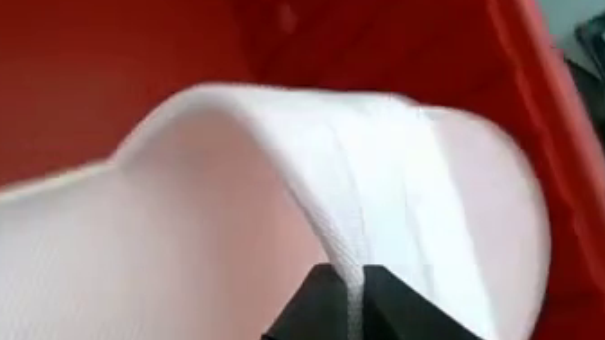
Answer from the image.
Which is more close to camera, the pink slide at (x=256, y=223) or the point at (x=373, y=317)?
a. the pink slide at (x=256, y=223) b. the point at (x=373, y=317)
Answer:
b
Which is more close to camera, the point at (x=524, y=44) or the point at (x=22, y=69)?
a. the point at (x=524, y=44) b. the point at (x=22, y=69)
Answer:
a
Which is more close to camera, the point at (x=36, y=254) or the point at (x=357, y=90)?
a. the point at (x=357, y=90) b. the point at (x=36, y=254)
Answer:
b
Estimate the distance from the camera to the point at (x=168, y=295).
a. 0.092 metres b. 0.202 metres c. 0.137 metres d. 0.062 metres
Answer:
c
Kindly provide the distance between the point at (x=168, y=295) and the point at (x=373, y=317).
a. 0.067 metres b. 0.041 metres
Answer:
a
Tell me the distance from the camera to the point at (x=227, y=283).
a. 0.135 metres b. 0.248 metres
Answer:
a
